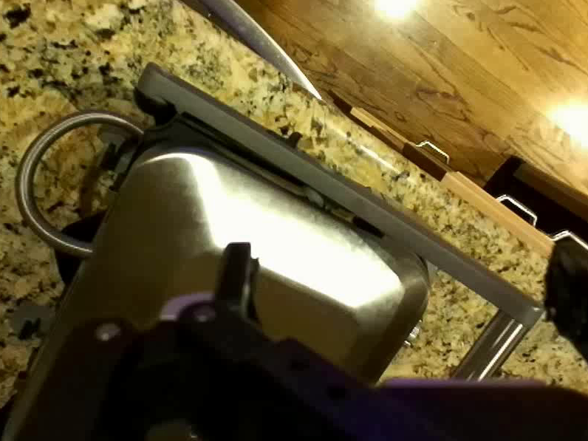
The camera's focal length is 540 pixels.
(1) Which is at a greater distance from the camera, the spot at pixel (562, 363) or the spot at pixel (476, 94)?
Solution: Checking the spot at pixel (562, 363) against the spot at pixel (476, 94), the farther from the camera turns out to be the spot at pixel (476, 94).
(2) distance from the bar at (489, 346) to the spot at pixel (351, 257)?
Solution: Going straight from the bar at (489, 346) to the spot at pixel (351, 257) covers 98 millimeters.
